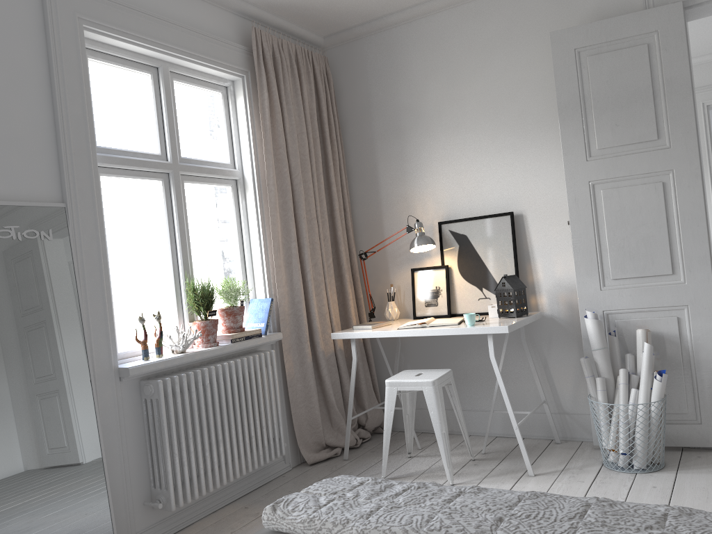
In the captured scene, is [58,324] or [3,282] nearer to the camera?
[3,282]

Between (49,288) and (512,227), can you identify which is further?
(512,227)

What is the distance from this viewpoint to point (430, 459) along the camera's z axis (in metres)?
3.58

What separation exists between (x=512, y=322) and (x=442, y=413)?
0.61 m

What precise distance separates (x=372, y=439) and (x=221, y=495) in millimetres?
1230

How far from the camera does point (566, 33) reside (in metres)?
3.42

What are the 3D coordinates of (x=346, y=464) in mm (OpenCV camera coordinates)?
(-56, 1185, 3668)

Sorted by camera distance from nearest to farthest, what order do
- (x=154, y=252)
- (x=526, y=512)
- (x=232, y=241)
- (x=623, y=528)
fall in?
(x=623, y=528) → (x=526, y=512) → (x=154, y=252) → (x=232, y=241)

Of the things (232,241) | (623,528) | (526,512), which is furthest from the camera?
(232,241)

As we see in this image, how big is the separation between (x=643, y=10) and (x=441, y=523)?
312 cm

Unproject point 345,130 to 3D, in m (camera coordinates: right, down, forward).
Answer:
(-0.08, -0.95, 4.37)

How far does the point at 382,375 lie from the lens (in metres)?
4.31

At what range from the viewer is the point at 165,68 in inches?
128

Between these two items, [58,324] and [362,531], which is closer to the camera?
[362,531]

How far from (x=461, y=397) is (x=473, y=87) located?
1983 millimetres

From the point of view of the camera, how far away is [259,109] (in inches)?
147

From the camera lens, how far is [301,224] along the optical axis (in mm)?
3784

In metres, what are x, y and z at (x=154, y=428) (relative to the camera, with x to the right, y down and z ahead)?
(-0.93, 0.75, 2.84)

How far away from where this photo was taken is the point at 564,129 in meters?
3.44

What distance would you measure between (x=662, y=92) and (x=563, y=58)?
55 cm

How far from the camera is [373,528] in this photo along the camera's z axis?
1316 millimetres

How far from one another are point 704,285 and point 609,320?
498 millimetres

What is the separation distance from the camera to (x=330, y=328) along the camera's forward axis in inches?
155
